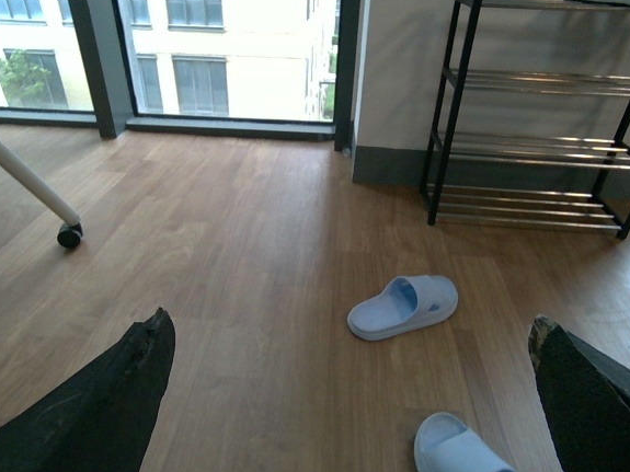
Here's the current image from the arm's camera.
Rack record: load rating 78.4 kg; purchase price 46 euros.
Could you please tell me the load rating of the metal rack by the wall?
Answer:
The metal rack has a load rating of 78.4 kg.
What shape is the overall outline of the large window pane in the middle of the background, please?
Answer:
Roughly rectangular
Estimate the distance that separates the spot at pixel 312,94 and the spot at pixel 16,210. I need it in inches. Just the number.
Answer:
45.2
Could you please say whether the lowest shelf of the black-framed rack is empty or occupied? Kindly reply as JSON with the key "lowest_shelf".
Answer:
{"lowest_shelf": "empty"}
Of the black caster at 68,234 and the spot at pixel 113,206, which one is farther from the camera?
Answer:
spot at pixel 113,206
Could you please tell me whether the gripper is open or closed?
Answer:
It is open
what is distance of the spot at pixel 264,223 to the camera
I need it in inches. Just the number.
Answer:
42.9
